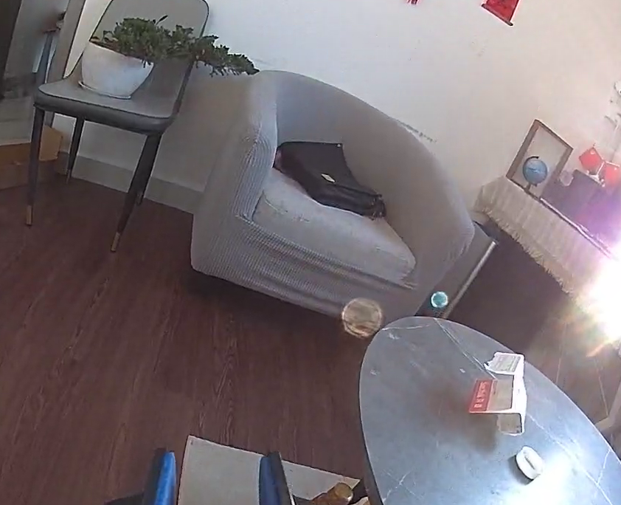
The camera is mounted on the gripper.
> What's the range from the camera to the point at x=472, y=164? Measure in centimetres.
179.2 centimetres
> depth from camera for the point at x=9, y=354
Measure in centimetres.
77.6 centimetres
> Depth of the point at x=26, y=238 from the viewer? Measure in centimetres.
114.9 centimetres
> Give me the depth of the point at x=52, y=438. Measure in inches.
26.2 inches
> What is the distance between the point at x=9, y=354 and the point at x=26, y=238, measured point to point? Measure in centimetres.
50.0 centimetres
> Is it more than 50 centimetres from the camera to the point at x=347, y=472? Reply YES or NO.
YES
